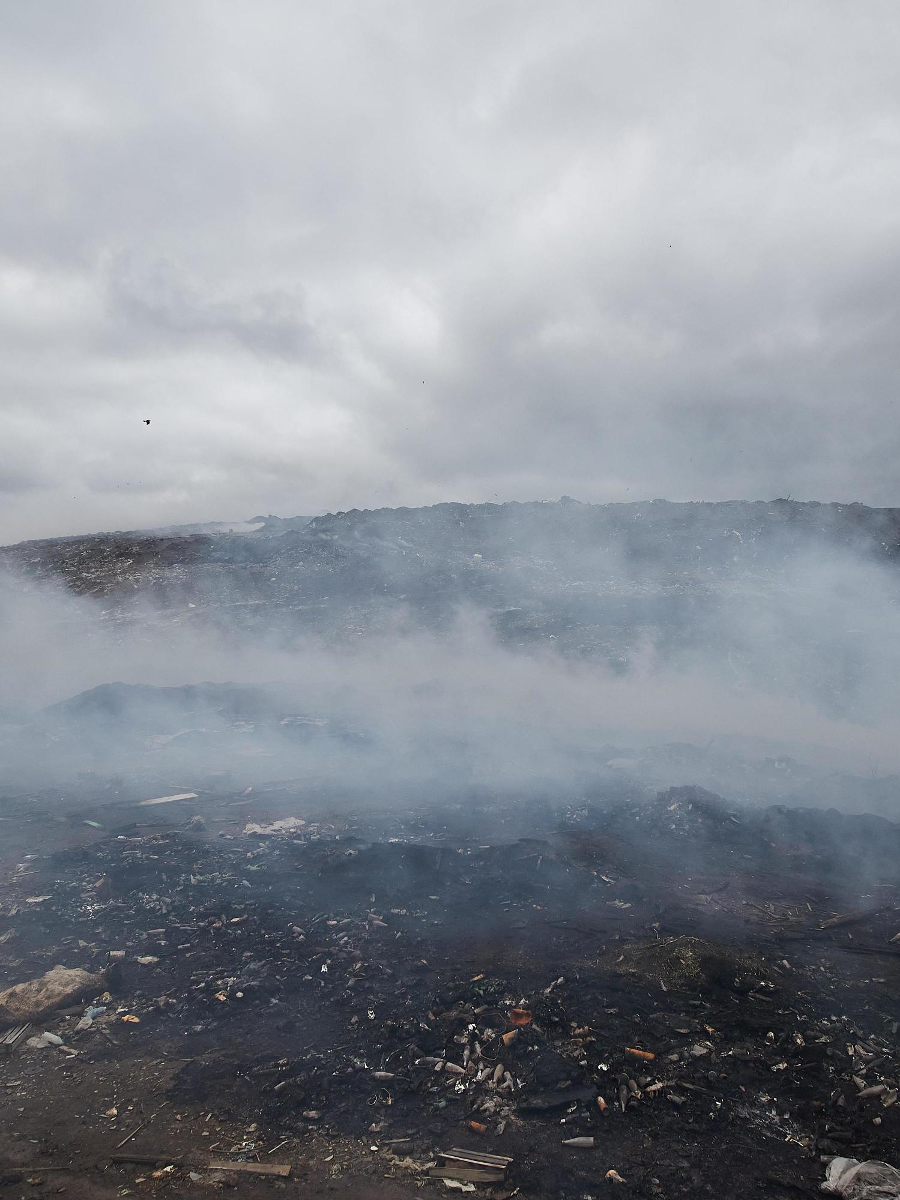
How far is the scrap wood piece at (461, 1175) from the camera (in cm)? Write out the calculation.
Opposite edges: (427, 1171), (503, 1177)
Real span ≈ 38.2 cm
Apparent span = √((503 - 427)² + (1177 - 1171)²) = 76 px
Focal length ≈ 710 px
Distance from the camera = focal length × real span / apparent span = 710 × 38.2 / 76 = 356.9 cm
